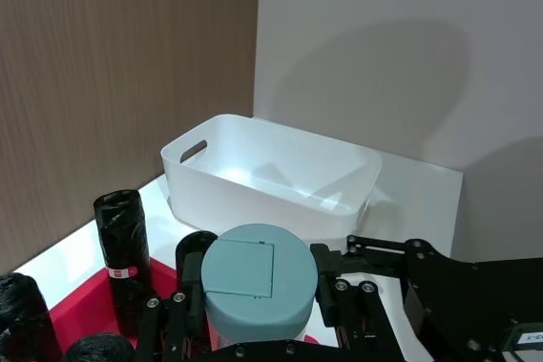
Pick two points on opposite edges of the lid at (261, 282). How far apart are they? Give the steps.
True size ≈ 4.9 cm
Opposite edges: (202, 286), (317, 279)
Size in the image = √((317 − 202)² + (286 − 279)²) = 115 px
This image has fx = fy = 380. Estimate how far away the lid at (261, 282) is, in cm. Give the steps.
Distance from the camera = focal length × true size ÷ size in the image = 380 × 4.9 ÷ 115 = 16.2 cm
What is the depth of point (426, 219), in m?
0.61
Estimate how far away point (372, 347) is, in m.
0.14
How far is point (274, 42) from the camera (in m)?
0.86
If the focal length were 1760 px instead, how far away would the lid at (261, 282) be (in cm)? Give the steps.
Distance from the camera = focal length × true size ÷ size in the image = 1760 × 4.9 ÷ 115 = 75.0 cm
